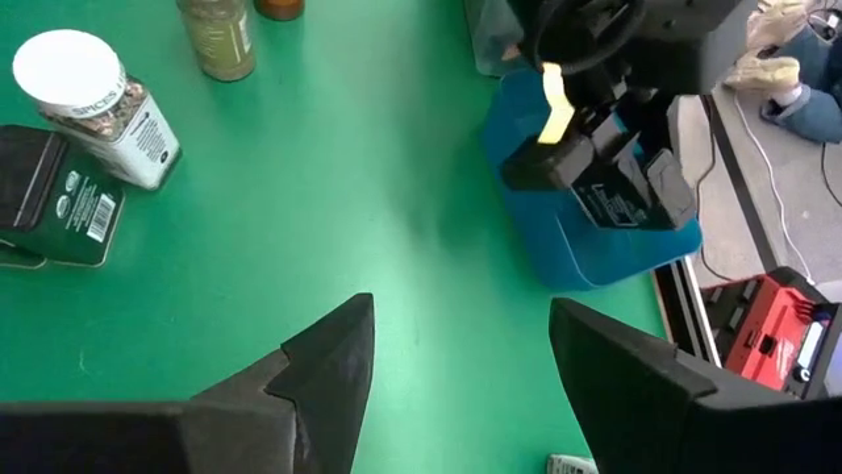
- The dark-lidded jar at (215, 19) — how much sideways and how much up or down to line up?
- You'd go 15.6cm to the left and 9.5cm up.
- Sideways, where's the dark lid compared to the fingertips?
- That's 22.0cm to the left.
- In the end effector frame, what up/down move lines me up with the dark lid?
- Looks like 2.3cm up.
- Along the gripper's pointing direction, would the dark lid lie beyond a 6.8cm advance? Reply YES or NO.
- YES
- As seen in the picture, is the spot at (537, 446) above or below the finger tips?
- In the picture, the spot at (537, 446) is below the finger tips.
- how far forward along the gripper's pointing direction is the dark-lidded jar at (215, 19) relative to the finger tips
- Looks like 22.8cm.
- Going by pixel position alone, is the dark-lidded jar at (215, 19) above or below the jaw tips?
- In the frame, the dark-lidded jar at (215, 19) is above the jaw tips.
